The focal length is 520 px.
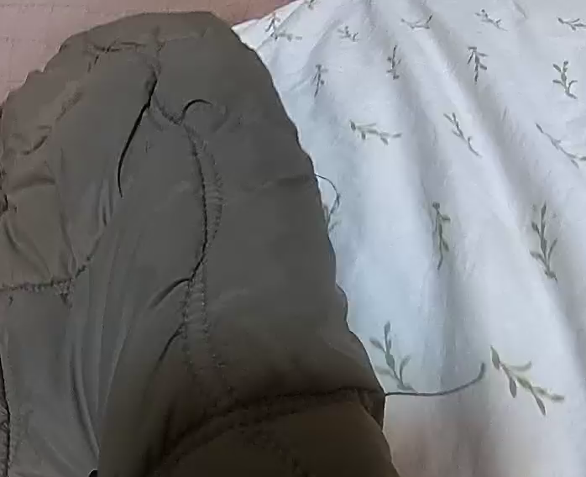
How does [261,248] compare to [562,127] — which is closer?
[261,248]

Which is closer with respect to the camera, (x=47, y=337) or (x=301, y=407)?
(x=301, y=407)

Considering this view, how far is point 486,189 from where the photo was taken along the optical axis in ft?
0.64

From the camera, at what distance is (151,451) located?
0.08 m

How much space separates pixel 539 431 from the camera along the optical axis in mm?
130

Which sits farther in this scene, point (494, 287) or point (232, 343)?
point (494, 287)

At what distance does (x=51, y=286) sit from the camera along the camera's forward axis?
0.456 feet

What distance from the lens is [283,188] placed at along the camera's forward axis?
125 mm

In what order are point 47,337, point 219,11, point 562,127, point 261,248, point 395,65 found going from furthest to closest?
point 219,11
point 395,65
point 562,127
point 47,337
point 261,248

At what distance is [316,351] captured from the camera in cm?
8.9

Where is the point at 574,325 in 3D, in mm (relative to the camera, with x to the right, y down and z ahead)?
(90, 23, 145)

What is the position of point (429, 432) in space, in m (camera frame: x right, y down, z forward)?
(0.044, 0.058, 0.149)

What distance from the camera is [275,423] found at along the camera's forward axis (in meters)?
0.08

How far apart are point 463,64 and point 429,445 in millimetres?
192

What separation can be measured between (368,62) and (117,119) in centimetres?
16.7

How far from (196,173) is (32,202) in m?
0.08

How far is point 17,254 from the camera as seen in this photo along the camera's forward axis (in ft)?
0.51

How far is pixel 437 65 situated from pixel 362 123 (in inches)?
2.16

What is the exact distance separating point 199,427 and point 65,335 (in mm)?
64

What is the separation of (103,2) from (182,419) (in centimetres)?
42.0

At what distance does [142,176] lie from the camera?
0.14 m

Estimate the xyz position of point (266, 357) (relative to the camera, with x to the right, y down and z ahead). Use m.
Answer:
(-0.004, 0.020, 0.086)

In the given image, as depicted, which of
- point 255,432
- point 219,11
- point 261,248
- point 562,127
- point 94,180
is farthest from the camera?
point 219,11
